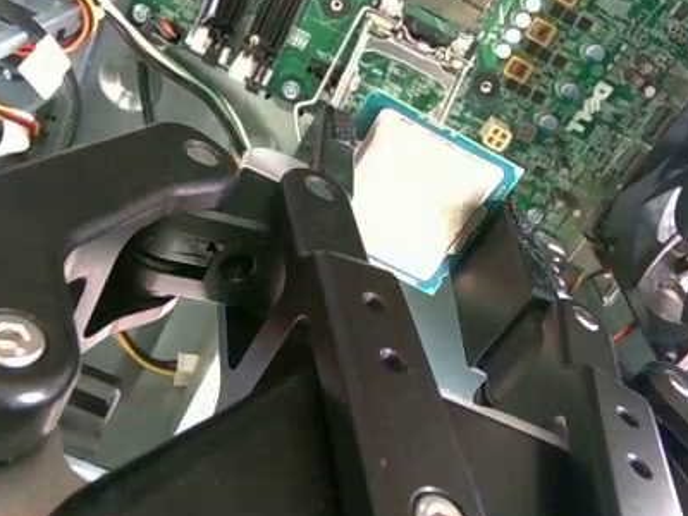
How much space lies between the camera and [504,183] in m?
0.15

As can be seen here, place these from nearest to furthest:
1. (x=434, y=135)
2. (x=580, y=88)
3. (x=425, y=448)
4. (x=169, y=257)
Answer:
(x=425, y=448)
(x=169, y=257)
(x=434, y=135)
(x=580, y=88)

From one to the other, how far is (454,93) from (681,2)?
101 millimetres

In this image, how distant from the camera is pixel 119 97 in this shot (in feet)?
1.07

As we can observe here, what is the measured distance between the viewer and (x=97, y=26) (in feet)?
1.00

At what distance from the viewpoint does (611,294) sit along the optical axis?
0.983 feet

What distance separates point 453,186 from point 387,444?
0.09 metres

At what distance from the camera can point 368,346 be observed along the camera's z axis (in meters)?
0.08

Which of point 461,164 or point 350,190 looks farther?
point 461,164

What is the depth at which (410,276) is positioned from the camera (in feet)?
0.52

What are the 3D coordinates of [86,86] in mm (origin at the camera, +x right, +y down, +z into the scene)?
(-123, -82, 325)

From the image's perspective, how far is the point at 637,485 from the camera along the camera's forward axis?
0.08 meters

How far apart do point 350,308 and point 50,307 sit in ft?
0.11

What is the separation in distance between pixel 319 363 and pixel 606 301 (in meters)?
0.25

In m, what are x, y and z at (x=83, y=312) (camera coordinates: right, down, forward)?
(-0.035, 0.007, 0.092)

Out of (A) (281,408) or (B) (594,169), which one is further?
(B) (594,169)

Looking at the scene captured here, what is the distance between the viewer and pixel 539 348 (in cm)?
11.7

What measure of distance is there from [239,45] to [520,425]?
24.0cm

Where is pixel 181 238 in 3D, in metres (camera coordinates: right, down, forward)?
(-0.024, -0.003, 0.104)

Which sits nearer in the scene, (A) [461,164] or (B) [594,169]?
(A) [461,164]

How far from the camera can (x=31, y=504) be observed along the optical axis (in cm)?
6.3

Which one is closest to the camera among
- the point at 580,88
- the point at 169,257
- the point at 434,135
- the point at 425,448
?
the point at 425,448

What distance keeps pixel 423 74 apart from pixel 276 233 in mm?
213
